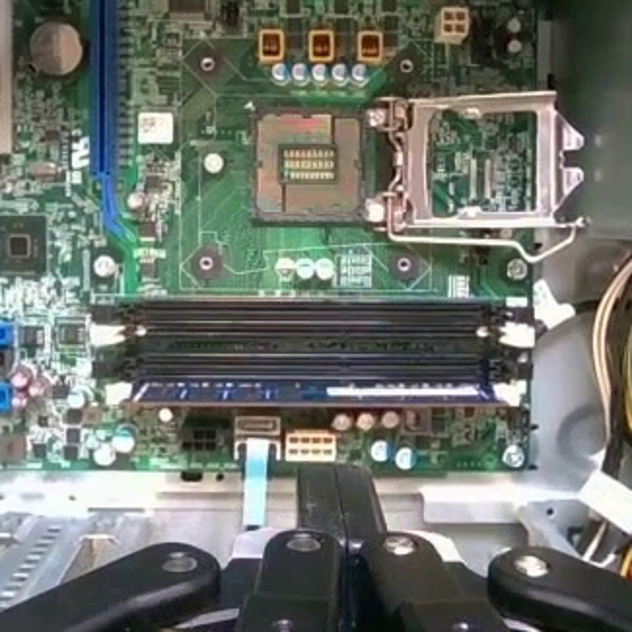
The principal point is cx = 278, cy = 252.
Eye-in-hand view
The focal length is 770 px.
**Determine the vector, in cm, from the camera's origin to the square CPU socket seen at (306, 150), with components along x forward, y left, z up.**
(29.2, -1.0, 3.8)

